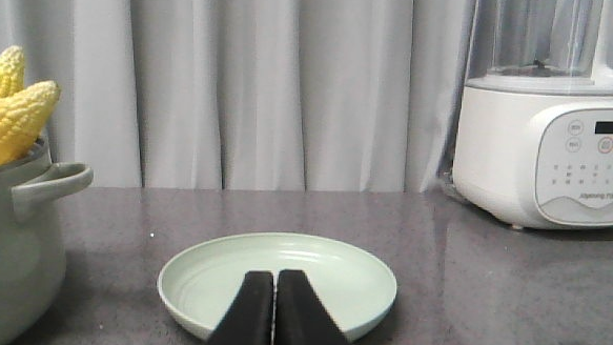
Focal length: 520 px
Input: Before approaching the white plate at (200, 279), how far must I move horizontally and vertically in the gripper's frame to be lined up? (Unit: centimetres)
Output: left by 6.8, down by 18.5
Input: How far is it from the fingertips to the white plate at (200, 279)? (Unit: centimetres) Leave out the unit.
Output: 36.5
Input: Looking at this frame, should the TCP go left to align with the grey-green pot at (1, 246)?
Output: yes
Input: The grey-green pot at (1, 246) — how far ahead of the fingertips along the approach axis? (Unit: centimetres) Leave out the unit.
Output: 20.4
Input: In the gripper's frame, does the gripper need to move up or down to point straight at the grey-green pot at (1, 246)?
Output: down
